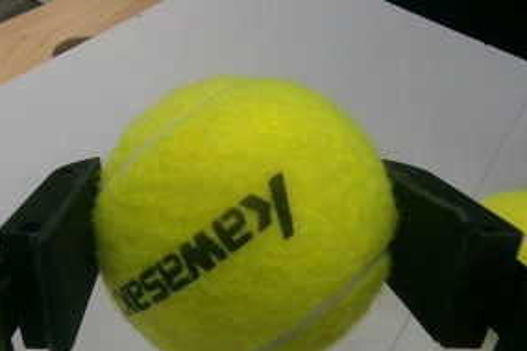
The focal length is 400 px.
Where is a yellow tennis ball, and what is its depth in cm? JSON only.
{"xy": [245, 211], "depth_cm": 7.9}
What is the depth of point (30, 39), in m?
0.352
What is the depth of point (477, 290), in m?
0.079
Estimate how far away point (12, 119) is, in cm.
26.4
